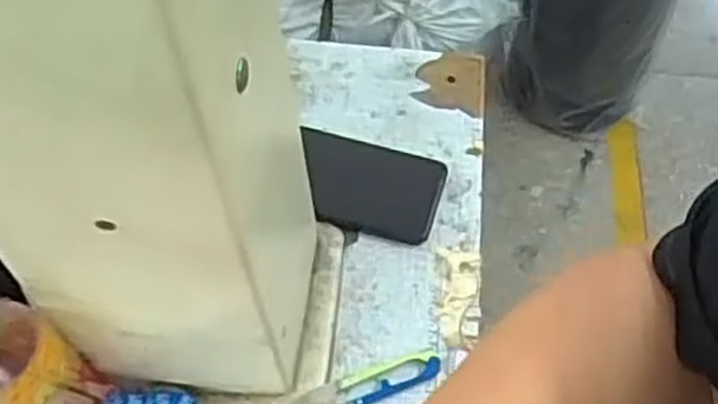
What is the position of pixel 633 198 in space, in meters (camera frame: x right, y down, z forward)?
(0.540, -0.004, 1.576)

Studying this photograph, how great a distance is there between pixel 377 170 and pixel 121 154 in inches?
15.38

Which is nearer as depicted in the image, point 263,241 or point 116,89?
point 116,89

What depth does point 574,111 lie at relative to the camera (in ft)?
5.162

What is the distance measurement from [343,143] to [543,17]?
788 mm

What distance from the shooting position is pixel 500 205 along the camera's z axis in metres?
1.589

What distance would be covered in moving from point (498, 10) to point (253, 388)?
0.931 m

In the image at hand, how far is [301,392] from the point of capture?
2.186 feet

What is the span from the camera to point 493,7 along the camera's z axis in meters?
1.394

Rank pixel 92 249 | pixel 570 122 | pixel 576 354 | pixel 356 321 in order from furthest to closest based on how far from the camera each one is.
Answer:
pixel 570 122 > pixel 356 321 > pixel 92 249 > pixel 576 354

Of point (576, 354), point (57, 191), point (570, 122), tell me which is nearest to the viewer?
point (576, 354)

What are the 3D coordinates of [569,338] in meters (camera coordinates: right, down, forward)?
(0.082, 0.053, 0.319)

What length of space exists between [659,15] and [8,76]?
3.925 ft

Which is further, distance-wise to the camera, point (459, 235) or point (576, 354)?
point (459, 235)

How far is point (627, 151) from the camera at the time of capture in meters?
1.606

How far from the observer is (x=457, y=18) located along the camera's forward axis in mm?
1390

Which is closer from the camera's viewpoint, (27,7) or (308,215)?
(27,7)

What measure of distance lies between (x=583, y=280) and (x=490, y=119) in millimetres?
1402

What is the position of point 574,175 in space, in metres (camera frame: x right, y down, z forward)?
(0.435, -0.051, 1.632)

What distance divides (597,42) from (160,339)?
41.21 inches

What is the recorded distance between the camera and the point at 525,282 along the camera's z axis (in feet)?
4.917

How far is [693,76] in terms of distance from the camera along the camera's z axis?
1711 millimetres

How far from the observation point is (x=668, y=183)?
1591mm
